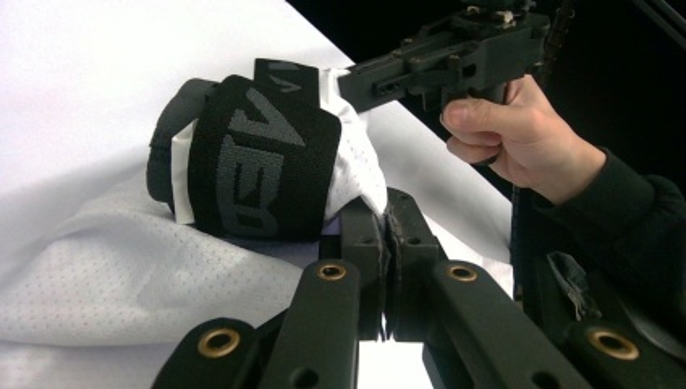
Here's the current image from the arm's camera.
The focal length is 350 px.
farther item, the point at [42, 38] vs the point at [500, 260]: The point at [500, 260].
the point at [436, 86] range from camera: 21.9cm.
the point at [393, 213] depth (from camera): 9.9cm.
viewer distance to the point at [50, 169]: 14.3cm.
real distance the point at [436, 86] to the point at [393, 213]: 14.7cm.
